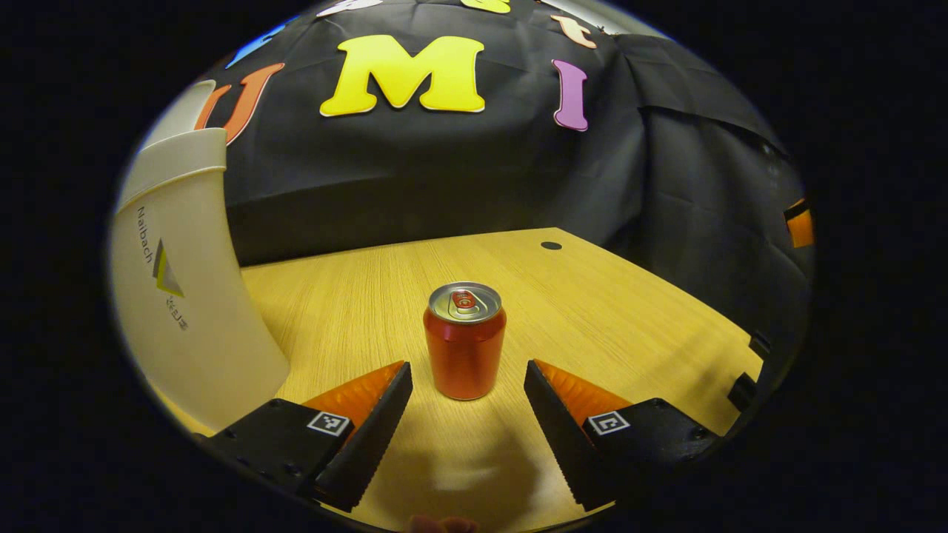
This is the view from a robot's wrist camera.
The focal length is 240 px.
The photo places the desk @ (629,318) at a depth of 296 mm.
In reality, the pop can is 55 mm wide.
